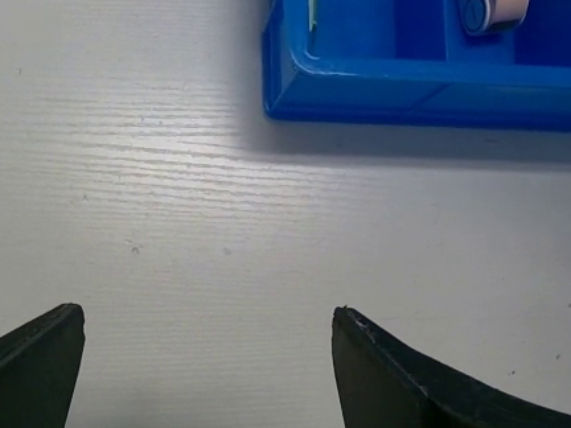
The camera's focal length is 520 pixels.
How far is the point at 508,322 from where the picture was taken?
Close to 34.8 cm.
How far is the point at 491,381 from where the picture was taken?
Close to 34.0 cm.
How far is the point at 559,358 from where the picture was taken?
Close to 35.4 cm.
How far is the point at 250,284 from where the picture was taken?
Close to 31.0 cm.
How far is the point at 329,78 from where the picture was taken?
Close to 25.5 cm.
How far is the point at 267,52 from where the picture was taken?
Close to 31.7 cm.
